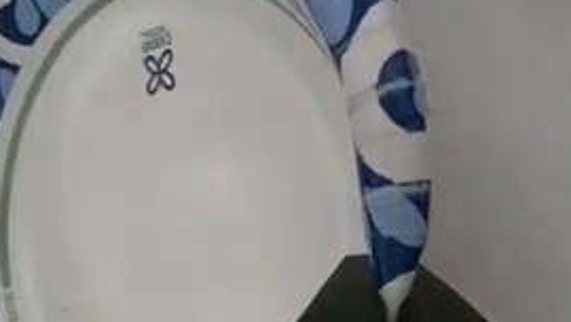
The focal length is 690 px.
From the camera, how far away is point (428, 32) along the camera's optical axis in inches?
11.33

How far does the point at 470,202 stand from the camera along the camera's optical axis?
0.27 meters

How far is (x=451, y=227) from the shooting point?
268mm

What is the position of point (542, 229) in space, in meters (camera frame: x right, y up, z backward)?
(0.094, -0.025, -0.249)

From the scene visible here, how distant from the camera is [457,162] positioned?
0.27 meters

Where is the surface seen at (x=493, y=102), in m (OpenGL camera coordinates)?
(0.082, 0.023, -0.267)

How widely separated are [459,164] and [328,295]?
19.4 centimetres

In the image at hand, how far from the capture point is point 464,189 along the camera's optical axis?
0.27m

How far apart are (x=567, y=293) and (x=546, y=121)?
6.3 centimetres

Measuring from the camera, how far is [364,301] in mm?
87

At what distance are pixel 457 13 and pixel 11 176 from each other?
7.26 inches

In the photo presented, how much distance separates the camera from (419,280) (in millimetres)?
92

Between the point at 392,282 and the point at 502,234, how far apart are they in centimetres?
17.9

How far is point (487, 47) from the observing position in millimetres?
273

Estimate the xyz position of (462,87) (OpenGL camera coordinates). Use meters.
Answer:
(0.071, 0.029, -0.275)

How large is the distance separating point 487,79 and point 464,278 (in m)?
0.08

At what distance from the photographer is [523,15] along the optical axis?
0.27 metres
